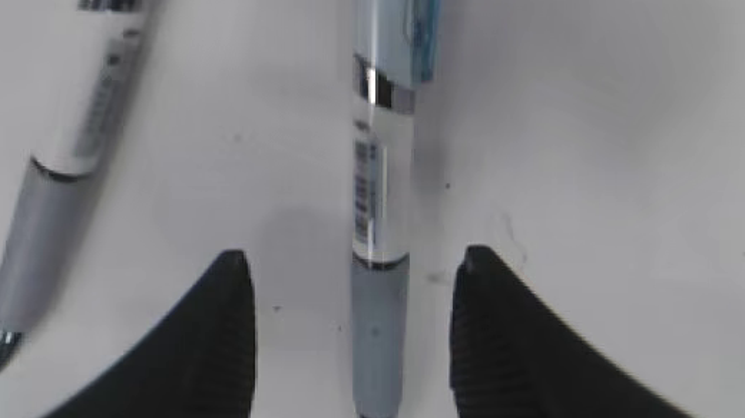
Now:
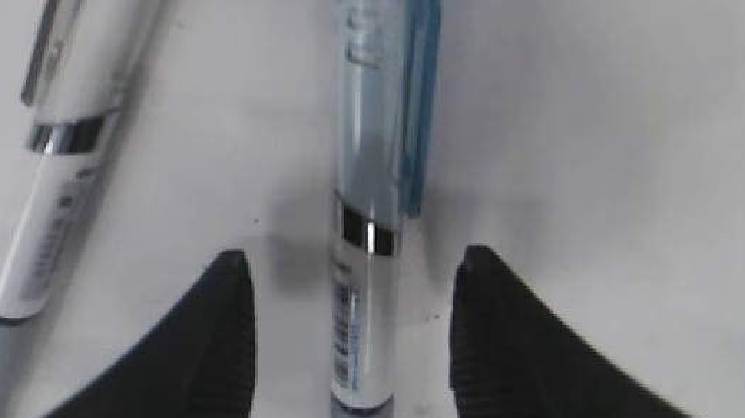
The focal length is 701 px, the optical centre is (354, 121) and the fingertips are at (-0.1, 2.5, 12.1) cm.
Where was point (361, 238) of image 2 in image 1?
[378, 94]
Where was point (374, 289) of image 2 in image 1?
[389, 145]
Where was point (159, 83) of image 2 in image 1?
out of view
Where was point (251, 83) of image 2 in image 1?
out of view
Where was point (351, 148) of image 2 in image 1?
[368, 5]
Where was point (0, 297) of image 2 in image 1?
[56, 153]
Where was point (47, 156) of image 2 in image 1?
[96, 14]
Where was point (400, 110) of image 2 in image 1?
out of view
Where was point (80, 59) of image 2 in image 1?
out of view
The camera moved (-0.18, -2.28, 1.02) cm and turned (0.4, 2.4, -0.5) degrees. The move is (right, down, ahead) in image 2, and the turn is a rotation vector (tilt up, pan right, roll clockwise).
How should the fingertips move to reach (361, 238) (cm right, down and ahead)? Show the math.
Same point in image 1: (378, 94)
Lens distortion: small
Corrected for the turn = (378, 94) rotated by (-0.4, -2.4, 0.5) degrees = (349, 99)
Shift in y = 99 - 238 = -139 px
Pixels from centre = 99 - 121 = -22 px
Depth = (focal length · move down - pixels from centre · move ahead) / shift = (701 · (-2.28) - (-22) · 1.02) / (-139) = (-1598.28 - (-22.44)) / (-139) = -1575.84 / (-139) = 11.3 cm
Right of the camera = (x - centre x) · depth / focal length = (361 - 354) · 11.3 / 701 = 0.1 cm
Down from the camera = (y - centre y) · depth / focal length = (238 - 121) · 11.3 / 701 = 1.9 cm
From the fingertips = (right, down, depth) - fingertips = (0.1, 1.9, 11.3) - (-0.1, 2.5, 12.1) = (0.2, -0.6, -0.8) cm
Between the fingers? yes
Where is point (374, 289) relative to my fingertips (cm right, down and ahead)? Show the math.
Same point in image 1: (389, 145)
Lens distortion: small
Corrected for the turn = (389, 145) rotated by (-0.4, -2.4, 0.5) degrees = (359, 150)
Shift in y = 150 - 289 = -139 px
Pixels from centre = 150 - 121 = 29 px
Depth = (focal length · move down - pixels from centre · move ahead) / shift = (701 · (-2.28) - 29 · 1.02) / (-139) = (-1598.28 - 29.58) / (-139) = -1627.86 / (-139) = 11.7 cm
Right of the camera = (x - centre x) · depth / focal length = (374 - 354) · 11.7 / 701 = 0.3 cm
Down from the camera = (y - centre y) · depth / focal length = (289 - 121) · 11.7 / 701 = 2.8 cm
From the fingertips = (right, down, depth) - fingertips = (0.3, 2.8, 11.7) - (-0.1, 2.5, 12.1) = (0.4, 0.3, -0.4) cm
Between the fingers? yes
